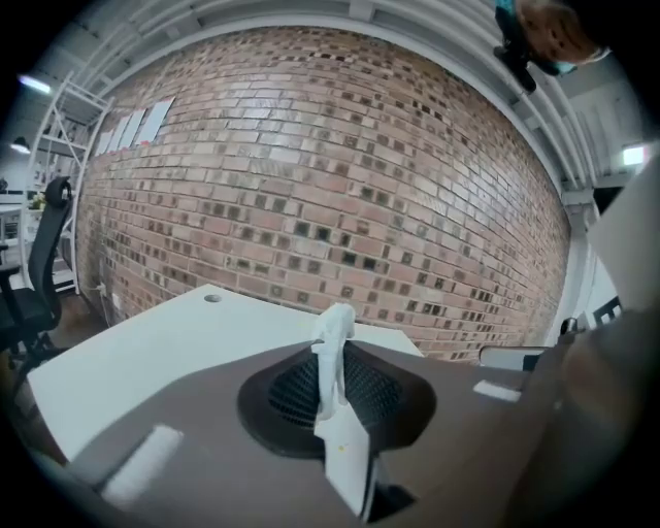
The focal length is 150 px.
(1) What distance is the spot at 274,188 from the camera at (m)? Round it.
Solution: 0.50m
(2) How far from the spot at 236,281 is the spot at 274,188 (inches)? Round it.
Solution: 14in
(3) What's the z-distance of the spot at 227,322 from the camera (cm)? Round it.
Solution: 36cm
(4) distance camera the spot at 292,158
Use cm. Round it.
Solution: 49cm
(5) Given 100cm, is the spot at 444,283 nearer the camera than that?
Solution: yes
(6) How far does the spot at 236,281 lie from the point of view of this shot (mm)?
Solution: 532mm
